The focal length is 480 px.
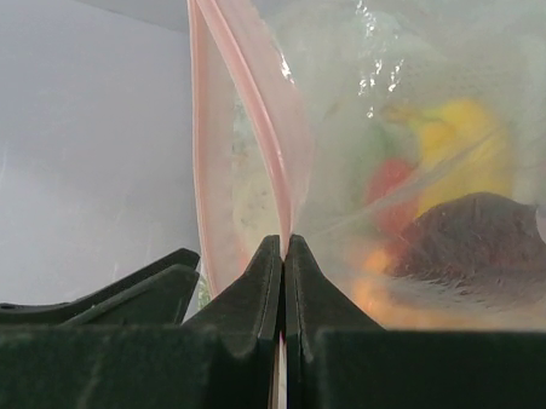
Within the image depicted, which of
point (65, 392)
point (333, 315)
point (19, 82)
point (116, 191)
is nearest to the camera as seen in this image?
point (65, 392)

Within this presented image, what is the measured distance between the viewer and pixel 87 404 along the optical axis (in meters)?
0.032

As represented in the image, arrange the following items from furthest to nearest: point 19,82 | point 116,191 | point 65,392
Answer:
point 116,191 → point 19,82 → point 65,392

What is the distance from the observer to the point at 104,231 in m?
0.823

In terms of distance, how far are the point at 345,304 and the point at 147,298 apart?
144mm

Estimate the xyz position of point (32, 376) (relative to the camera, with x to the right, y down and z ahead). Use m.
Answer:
(-0.016, 0.012, 0.033)

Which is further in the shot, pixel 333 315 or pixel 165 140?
pixel 165 140

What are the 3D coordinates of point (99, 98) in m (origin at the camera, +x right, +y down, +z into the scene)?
(-0.300, -0.185, 0.828)

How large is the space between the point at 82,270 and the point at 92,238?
53mm

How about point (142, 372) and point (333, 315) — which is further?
point (333, 315)

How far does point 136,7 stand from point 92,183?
319 mm

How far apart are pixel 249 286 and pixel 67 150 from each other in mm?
777

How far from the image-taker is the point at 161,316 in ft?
0.699

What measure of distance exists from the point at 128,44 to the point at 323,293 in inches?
34.27

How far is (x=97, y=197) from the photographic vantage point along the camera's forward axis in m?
0.819

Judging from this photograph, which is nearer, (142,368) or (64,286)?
(142,368)

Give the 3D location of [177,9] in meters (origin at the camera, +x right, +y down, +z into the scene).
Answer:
(-0.169, -0.347, 0.832)

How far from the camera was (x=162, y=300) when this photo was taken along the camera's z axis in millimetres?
214

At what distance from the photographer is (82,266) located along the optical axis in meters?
0.800

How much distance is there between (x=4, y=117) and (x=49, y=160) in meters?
0.090

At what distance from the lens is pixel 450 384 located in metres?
0.032

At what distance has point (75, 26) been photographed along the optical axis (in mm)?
808

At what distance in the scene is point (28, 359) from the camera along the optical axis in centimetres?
3.4
